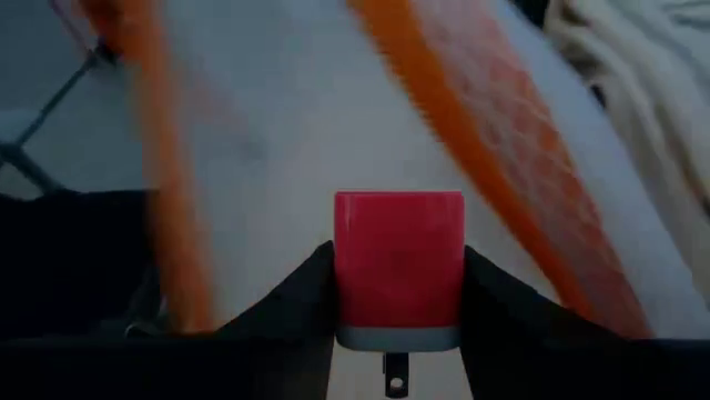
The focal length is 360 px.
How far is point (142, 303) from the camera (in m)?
0.276
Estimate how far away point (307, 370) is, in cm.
6.3
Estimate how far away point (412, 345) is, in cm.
8.8
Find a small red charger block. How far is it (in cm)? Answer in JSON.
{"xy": [397, 227], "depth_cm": 8.8}
